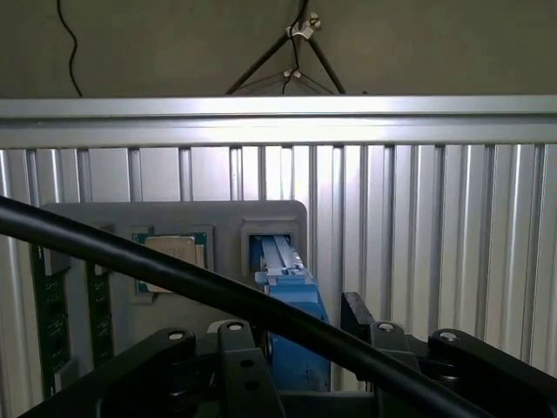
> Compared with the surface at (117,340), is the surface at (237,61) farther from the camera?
yep
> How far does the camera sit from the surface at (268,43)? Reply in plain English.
Relative to the camera, the surface at (268,43) sits at a depth of 41 inches.
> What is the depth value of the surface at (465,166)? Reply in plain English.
Along the camera's viewing axis, the surface at (465,166) is 11 inches out.
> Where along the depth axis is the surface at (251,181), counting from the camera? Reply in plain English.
The distance between the lens and the surface at (251,181) is 10 inches.
